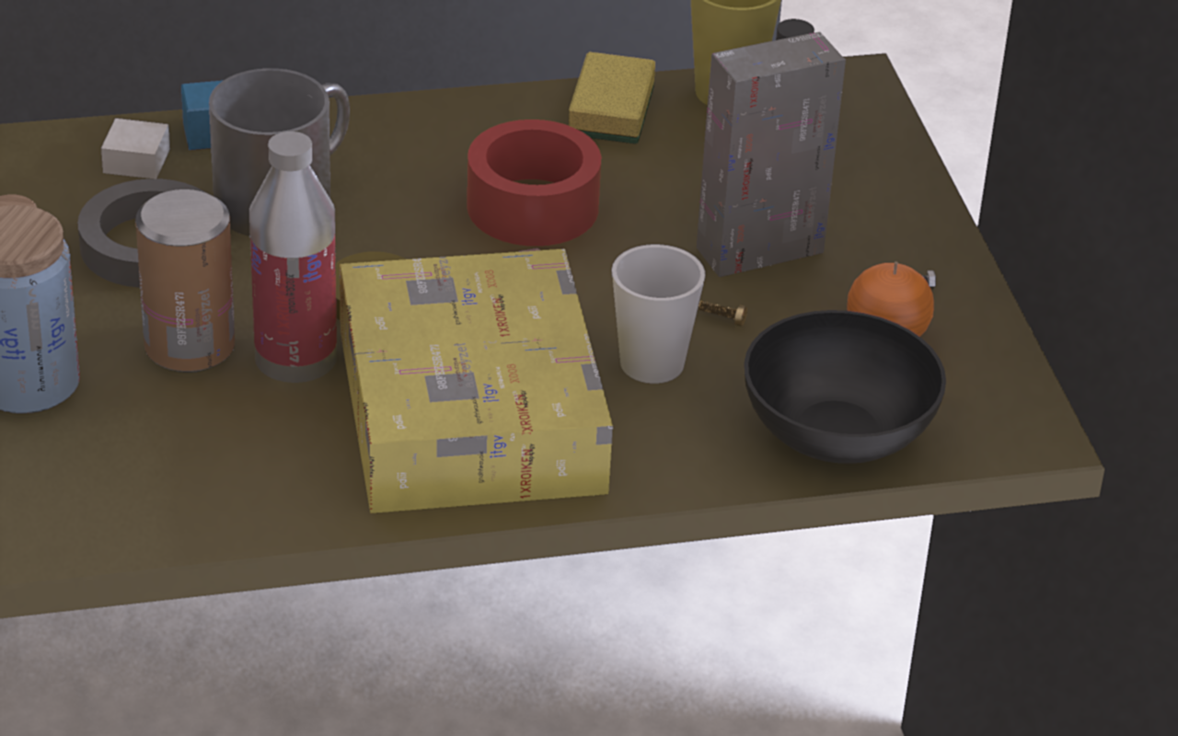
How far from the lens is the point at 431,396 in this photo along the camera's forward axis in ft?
6.634

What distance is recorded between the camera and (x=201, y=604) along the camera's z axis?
3175 millimetres

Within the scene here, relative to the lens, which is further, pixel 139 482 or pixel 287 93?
pixel 287 93

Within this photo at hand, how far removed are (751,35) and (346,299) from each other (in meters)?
0.465

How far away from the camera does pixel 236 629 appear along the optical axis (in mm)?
3147

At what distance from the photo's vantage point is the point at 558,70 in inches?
112.80

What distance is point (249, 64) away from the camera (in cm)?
278.8

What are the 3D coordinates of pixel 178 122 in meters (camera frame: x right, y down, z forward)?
(-0.334, -0.199, 2.382)

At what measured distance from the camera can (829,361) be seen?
2.143 m

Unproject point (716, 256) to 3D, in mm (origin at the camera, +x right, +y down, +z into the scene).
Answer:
(98, -86, 2243)

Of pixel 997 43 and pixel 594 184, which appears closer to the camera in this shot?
pixel 594 184

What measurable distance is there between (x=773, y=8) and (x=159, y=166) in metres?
0.509

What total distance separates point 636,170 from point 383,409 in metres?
0.433

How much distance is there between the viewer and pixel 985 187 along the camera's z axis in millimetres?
2634

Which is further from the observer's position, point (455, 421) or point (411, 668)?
point (411, 668)

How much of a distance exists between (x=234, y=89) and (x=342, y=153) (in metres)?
0.126

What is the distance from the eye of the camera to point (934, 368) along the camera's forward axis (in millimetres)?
2097
